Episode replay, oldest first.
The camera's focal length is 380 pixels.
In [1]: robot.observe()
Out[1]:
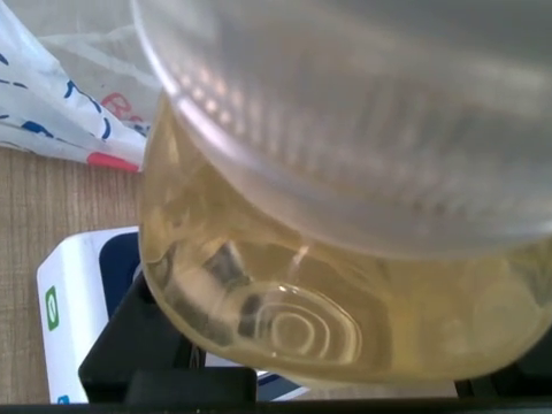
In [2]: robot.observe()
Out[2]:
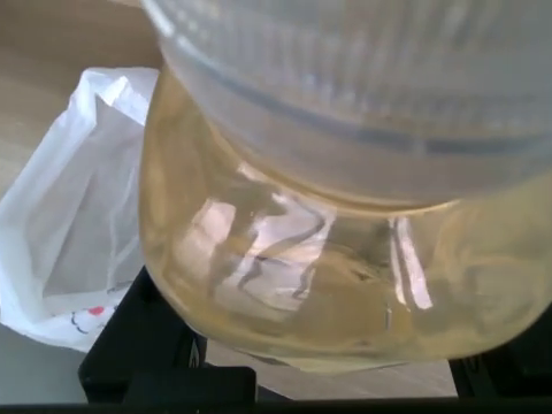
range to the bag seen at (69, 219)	0.492 metres
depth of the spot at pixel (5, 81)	0.634 metres
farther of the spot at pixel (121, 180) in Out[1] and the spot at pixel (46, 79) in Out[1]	The spot at pixel (121, 180) in Out[1]
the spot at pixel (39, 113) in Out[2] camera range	0.601 metres
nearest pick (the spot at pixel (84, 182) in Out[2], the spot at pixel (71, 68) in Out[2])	The spot at pixel (84, 182) in Out[2]
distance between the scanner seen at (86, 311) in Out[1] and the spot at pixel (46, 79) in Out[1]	0.099 metres
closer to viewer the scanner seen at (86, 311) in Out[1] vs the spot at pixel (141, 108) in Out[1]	The scanner seen at (86, 311) in Out[1]
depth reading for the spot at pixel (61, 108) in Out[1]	0.169 metres
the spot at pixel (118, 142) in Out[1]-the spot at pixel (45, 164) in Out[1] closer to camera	The spot at pixel (118, 142) in Out[1]
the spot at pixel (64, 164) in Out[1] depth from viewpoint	0.225 metres
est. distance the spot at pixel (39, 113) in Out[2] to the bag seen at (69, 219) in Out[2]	0.226 metres
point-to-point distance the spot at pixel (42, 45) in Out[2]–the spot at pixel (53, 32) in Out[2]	0.035 metres
